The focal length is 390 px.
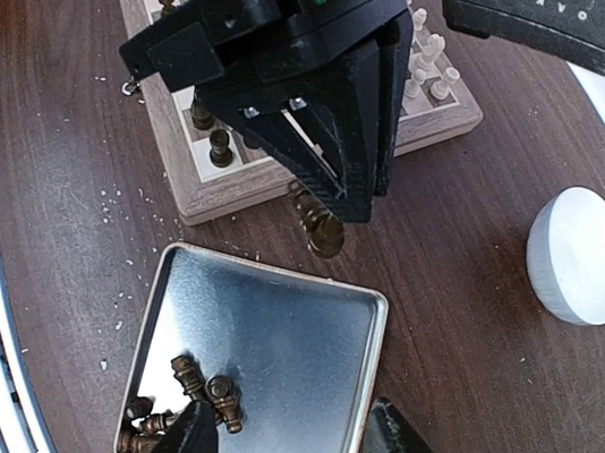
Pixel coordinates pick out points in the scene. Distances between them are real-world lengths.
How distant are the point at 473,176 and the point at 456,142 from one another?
0.037m

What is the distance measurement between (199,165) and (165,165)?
25 mm

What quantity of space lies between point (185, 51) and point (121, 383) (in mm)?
242

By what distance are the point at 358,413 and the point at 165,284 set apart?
17.0 cm

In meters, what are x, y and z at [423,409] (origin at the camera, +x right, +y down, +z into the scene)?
(0.096, 0.144, 0.271)

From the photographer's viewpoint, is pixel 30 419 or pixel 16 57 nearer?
pixel 30 419

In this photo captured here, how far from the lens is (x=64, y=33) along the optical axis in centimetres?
31.1

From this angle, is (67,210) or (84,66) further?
(84,66)

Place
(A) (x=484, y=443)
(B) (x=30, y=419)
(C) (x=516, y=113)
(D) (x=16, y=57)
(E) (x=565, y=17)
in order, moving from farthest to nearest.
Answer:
1. (C) (x=516, y=113)
2. (D) (x=16, y=57)
3. (A) (x=484, y=443)
4. (B) (x=30, y=419)
5. (E) (x=565, y=17)

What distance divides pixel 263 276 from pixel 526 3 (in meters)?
0.243

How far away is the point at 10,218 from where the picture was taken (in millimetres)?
256

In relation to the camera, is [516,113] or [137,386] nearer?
[137,386]

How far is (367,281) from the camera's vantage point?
0.293 metres

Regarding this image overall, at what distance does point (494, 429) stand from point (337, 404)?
0.149 m

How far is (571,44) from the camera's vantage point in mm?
64

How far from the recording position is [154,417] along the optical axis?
23.0 cm

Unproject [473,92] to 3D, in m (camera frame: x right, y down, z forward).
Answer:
(0.184, -0.141, 0.368)

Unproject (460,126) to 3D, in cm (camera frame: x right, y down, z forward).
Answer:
(14.5, -9.0, 32.4)

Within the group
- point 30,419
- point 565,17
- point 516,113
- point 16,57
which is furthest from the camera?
point 516,113

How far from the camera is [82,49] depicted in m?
0.309

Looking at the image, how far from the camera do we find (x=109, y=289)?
258 millimetres

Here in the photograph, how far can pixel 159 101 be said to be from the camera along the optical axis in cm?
27.9

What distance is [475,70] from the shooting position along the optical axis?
1.244ft
